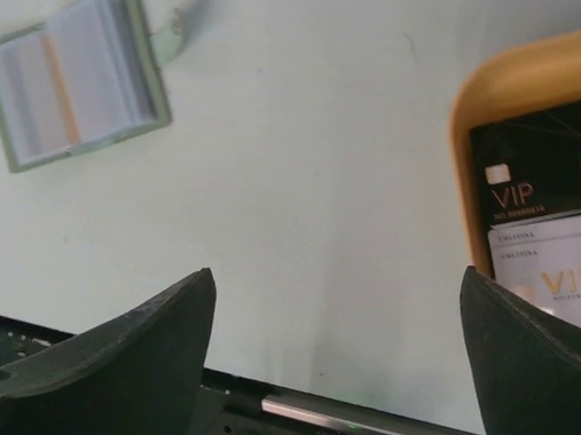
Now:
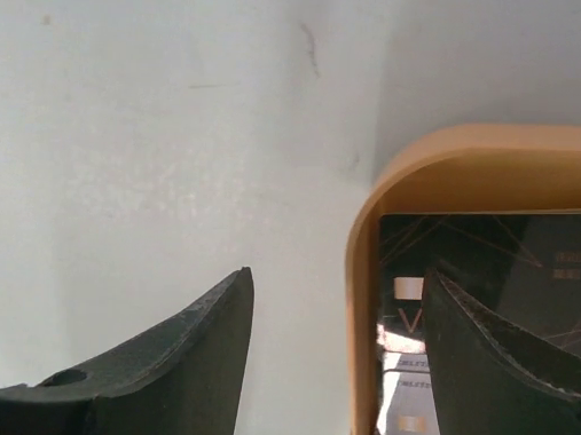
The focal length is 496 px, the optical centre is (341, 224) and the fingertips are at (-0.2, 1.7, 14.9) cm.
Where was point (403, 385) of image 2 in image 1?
[507, 257]
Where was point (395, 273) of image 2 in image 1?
[485, 164]
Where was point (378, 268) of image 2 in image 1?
[475, 167]
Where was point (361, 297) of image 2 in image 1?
[467, 192]
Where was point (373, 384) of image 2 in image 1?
[484, 260]
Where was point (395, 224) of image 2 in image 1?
[478, 133]
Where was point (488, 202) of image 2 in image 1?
[537, 103]
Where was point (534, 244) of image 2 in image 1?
[573, 122]
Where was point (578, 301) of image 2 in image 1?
out of view
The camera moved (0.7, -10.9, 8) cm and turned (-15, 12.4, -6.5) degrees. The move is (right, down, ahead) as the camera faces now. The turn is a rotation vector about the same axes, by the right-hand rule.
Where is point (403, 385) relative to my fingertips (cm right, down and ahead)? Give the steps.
In image 1: (507, 257)
Lens distortion: small
Without the rotation = (507, 257) rotated by (15, -12.4, 6.5) degrees = (398, 139)
Shift in y = 139 − 385 = -246 px
Pixels from centre = 139 − 224 = -85 px
Depth = (focal length × move down − pixels from centre × move ahead) ÷ shift = (496 × (-10.9) − (-85) × 8) ÷ (-246) = (-5406.4 − (-680)) ÷ (-246) = -4726.4 ÷ (-246) = 19.2 cm
Right of the camera = (x − centre x) × depth ÷ focal length = (403 − 341) × 19.2 ÷ 496 = 2.4 cm
Down from the camera = (y − centre y) × depth ÷ focal length = (385 − 224) × 19.2 ÷ 496 = 6.2 cm
Offset = (right, down, depth) − fingertips = (2.4, 6.2, 19.2) − (-0.2, 1.7, 14.9) = (2.6, 4.5, 4.3) cm
Between the fingers? no
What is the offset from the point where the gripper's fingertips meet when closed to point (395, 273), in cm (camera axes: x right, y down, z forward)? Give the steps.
In image 1: (485, 164)
Lens distortion: small
Without the rotation = (485, 164) rotated by (15, -12.4, 6.5) degrees = (392, 41)
Shift in y = 41 − 273 = -232 px
Pixels from centre = 41 − 224 = -183 px
Depth = (focal length × move down − pixels from centre × move ahead) ÷ shift = (496 × (-10.9) − (-183) × 8) ÷ (-232) = (-5406.4 − (-1464)) ÷ (-232) = -3942.4 ÷ (-232) = 17.0 cm
Right of the camera = (x − centre x) × depth ÷ focal length = (395 − 341) × 17.0 ÷ 496 = 1.9 cm
Down from the camera = (y − centre y) × depth ÷ focal length = (273 − 224) × 17.0 ÷ 496 = 1.7 cm
Offset = (right, down, depth) − fingertips = (1.9, 1.7, 17.0) − (-0.2, 1.7, 14.9) = (2.1, 0.0, 2.1) cm
Between the fingers? maybe
